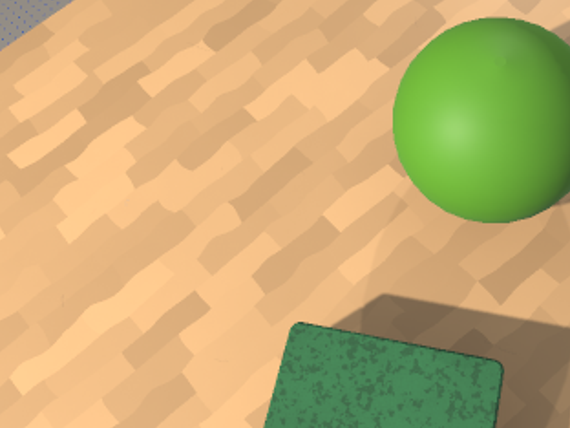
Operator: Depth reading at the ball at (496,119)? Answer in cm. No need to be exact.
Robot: 24
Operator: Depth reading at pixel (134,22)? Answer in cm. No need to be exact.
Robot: 38
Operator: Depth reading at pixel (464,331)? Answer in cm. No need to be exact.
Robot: 29
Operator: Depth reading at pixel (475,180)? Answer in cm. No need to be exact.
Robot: 25
